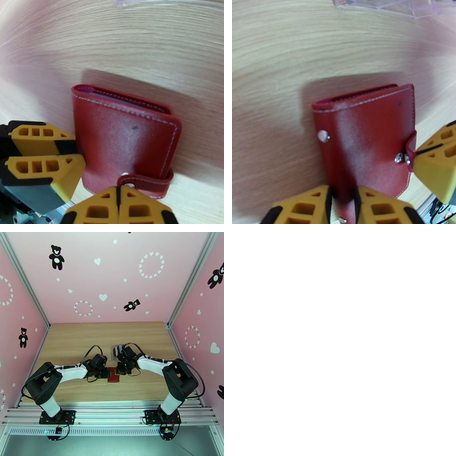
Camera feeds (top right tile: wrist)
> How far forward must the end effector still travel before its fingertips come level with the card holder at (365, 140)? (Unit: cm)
1.2 cm
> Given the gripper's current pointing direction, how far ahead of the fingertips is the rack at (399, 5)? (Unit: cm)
8.2 cm
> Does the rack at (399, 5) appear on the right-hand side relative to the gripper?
yes
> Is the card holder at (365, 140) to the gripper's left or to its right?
right
